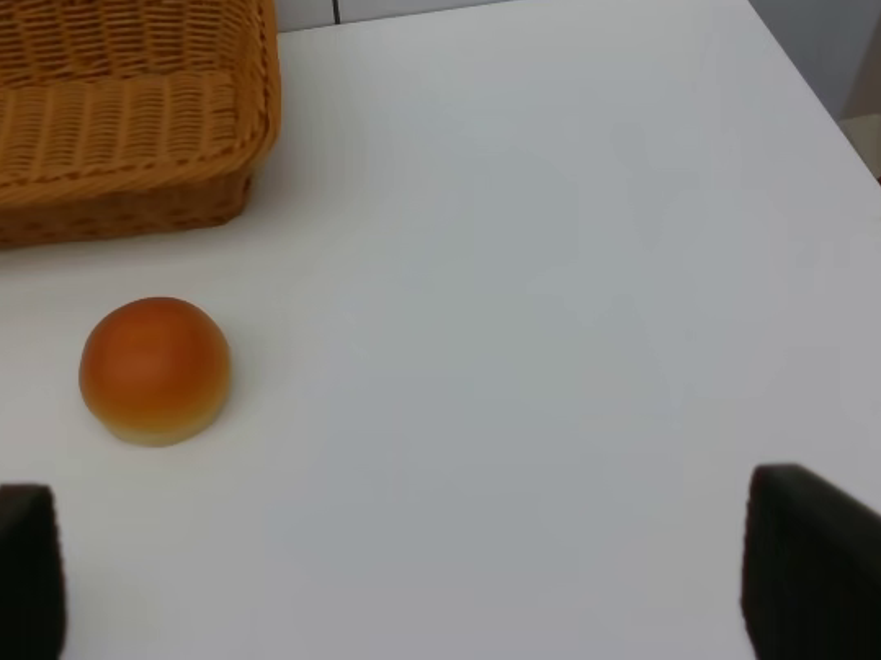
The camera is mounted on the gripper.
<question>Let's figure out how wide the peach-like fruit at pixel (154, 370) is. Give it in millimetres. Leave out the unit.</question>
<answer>65</answer>
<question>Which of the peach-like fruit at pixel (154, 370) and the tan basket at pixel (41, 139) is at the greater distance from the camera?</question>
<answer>tan basket</answer>
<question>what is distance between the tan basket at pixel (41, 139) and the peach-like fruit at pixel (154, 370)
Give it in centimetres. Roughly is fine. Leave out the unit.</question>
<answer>23</answer>
